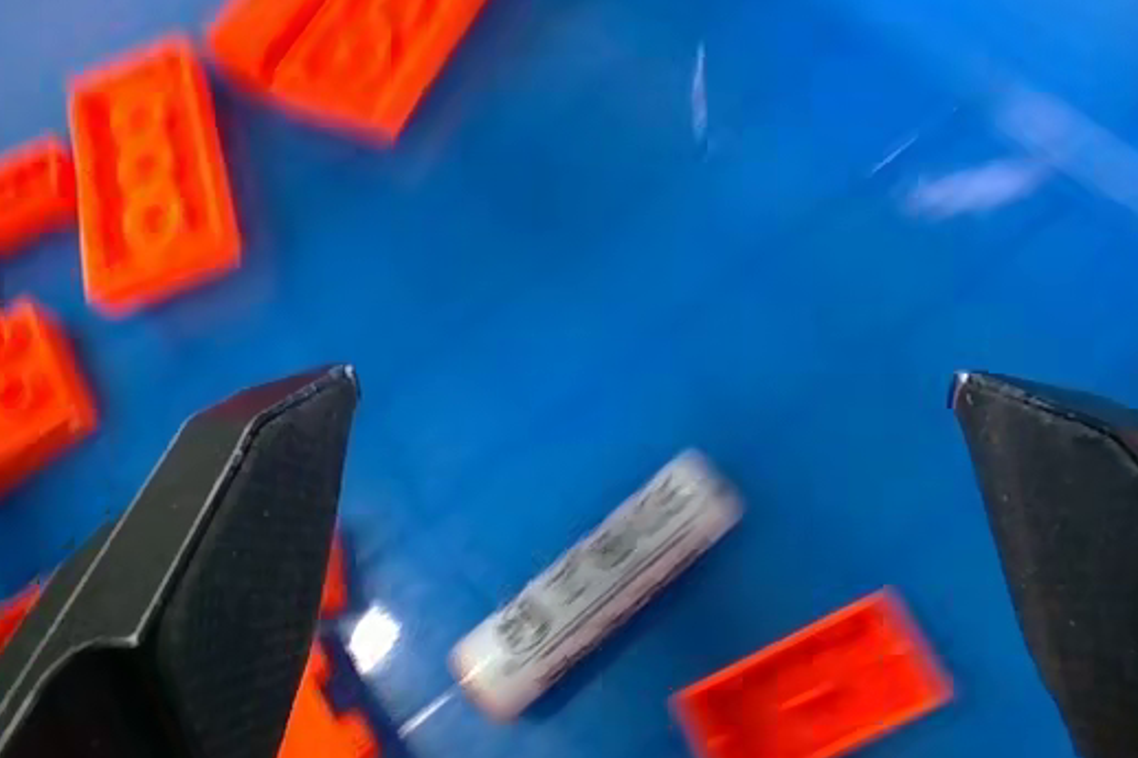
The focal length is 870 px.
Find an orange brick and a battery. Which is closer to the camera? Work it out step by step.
Orange brick: pixel (159, 229), depth ~ 17.9 cm
Battery: pixel (592, 589), depth ~ 13.1 cm
Depths: 13.1 < 17.9
Answer: battery
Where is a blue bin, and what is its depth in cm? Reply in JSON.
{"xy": [831, 108], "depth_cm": 16.8}
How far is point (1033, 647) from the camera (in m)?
0.086
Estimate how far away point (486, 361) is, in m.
0.162
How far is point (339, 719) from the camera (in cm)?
13.8
